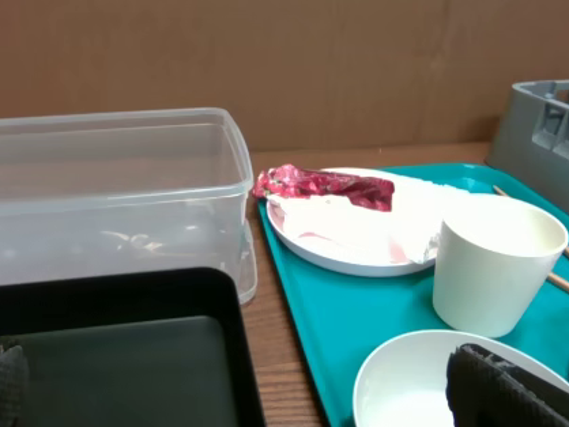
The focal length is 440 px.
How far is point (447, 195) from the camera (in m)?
0.442
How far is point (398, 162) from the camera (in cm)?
58.4
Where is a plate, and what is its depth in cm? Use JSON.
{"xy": [349, 260], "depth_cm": 36.3}
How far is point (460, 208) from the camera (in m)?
0.315
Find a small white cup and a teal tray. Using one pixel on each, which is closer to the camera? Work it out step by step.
Small white cup: at (478, 279), depth ~ 28.4 cm
Teal tray: at (351, 312), depth ~ 34.2 cm
Depths: 28.4 < 34.2
Closer to the camera: small white cup
